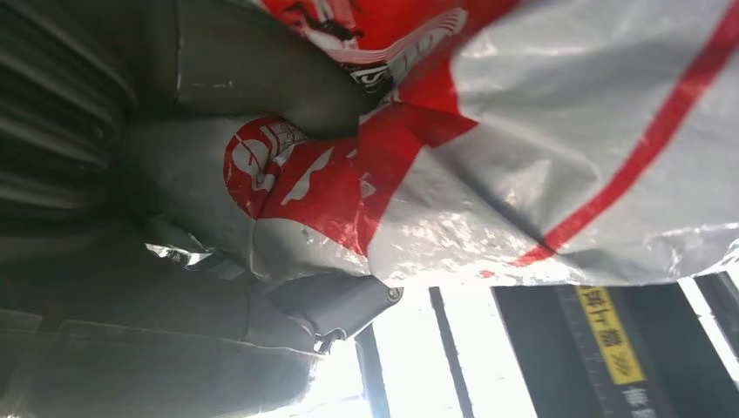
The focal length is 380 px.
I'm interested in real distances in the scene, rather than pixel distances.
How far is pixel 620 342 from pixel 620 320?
1.8 centimetres

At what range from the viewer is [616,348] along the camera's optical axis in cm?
31.1

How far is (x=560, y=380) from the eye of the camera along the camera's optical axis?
12.33 inches

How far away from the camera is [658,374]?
11.80 inches

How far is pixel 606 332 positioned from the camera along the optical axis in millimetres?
317

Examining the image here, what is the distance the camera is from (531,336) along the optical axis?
0.33m

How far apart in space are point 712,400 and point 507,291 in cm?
16.6

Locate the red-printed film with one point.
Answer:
(524, 131)

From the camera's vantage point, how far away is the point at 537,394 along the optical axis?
1.031 ft

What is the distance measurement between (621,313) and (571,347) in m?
0.05

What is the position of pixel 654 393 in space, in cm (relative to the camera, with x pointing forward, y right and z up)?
(29.6, 22.8, -14.3)

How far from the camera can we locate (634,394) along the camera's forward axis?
298mm

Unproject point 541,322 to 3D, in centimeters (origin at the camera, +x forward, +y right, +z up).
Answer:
(33.2, 15.4, -9.7)

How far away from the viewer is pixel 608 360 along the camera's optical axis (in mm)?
310

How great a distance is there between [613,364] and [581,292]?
6.2cm
